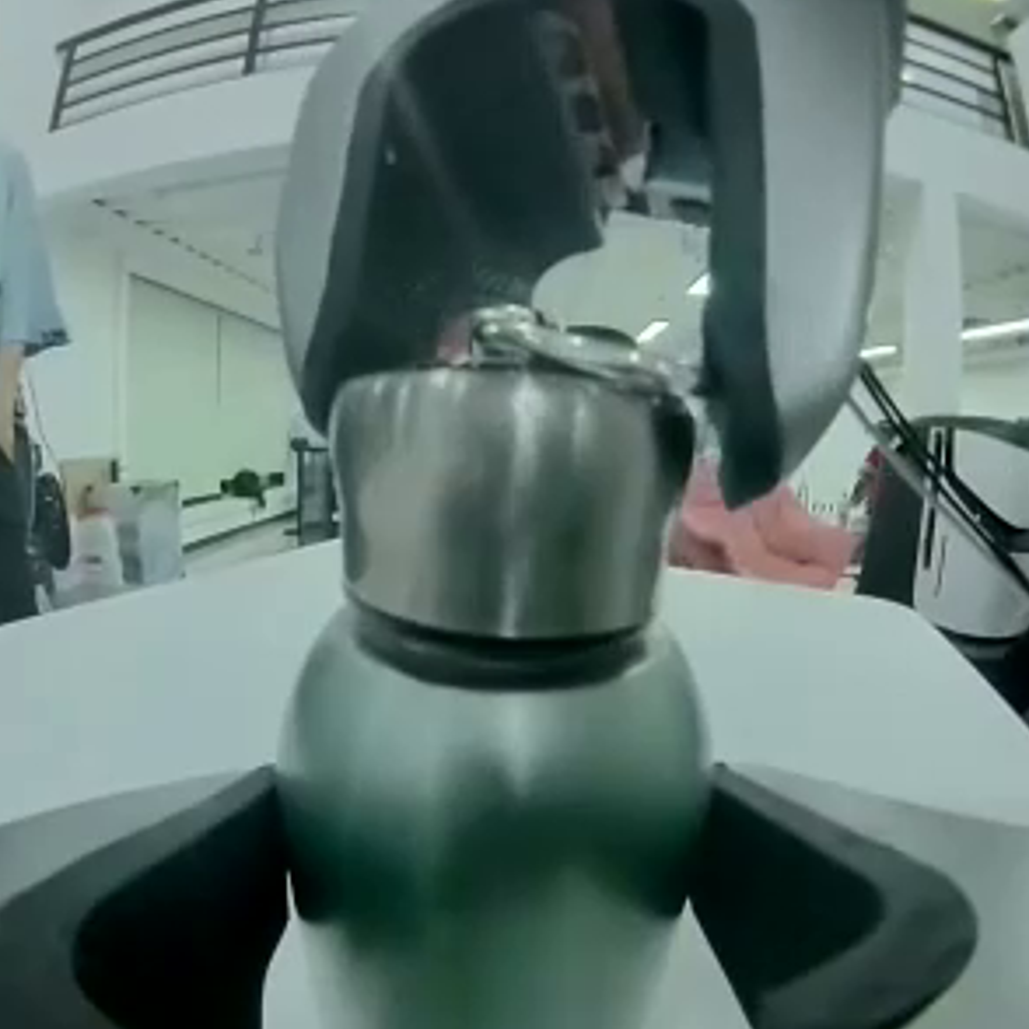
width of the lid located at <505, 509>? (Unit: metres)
Roughly 0.050 metres.
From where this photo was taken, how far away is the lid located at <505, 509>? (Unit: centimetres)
The depth is 6.8 centimetres.
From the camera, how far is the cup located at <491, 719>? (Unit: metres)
Close to 0.071 metres.
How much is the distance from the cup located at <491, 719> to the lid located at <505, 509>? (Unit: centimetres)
It comes to 2.9 centimetres.
